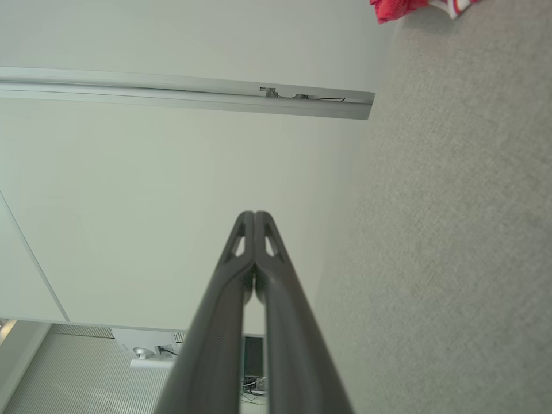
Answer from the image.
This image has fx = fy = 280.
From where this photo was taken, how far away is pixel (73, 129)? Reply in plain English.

Roughly 66.2 cm from the viewpoint.

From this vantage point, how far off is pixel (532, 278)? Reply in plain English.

Maybe 14.3 cm.

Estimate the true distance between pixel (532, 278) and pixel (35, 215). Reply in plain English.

~110.2 cm

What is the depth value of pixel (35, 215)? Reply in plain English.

Approximately 81.4 cm.

